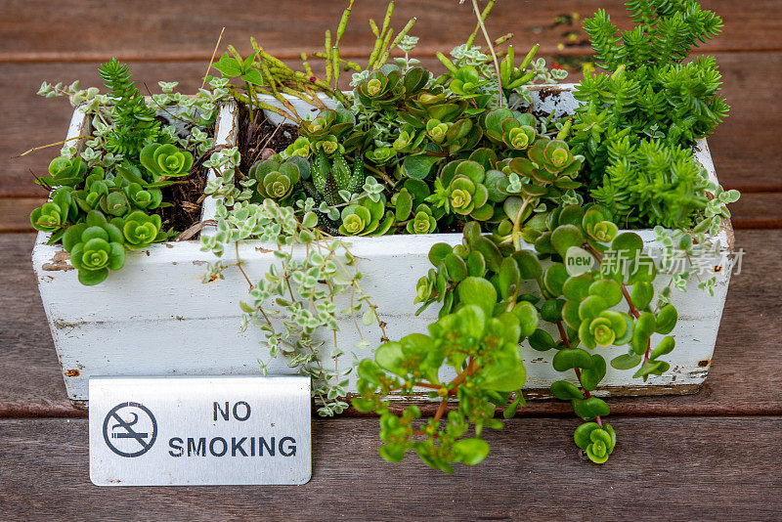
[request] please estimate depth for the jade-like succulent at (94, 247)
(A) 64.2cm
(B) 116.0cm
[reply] A
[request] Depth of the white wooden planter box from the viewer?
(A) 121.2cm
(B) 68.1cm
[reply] B
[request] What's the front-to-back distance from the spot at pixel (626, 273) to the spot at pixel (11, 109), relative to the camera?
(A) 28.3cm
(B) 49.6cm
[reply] A
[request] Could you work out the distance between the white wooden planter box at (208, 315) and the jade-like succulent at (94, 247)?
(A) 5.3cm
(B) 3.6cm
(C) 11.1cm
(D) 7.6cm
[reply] D
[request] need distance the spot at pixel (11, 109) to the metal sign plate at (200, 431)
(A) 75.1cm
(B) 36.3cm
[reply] B
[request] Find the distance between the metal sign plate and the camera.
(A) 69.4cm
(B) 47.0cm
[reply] A
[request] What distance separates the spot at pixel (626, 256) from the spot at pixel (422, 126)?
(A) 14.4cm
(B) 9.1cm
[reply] A
